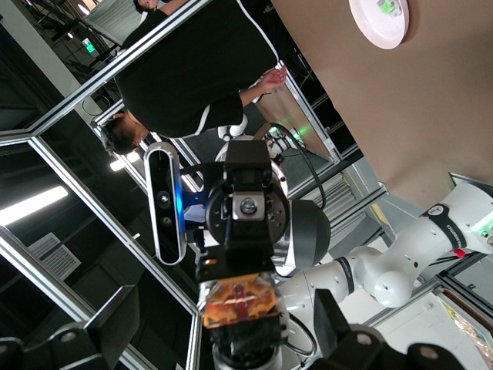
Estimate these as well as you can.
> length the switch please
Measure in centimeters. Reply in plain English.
End to end, the switch spans about 4.9 centimeters.
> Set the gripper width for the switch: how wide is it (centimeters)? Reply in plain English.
In reality, the switch is 2.8 centimeters wide.
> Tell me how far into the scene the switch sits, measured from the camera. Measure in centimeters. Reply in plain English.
Relative to the camera, the switch sits at a depth of 19.7 centimeters.
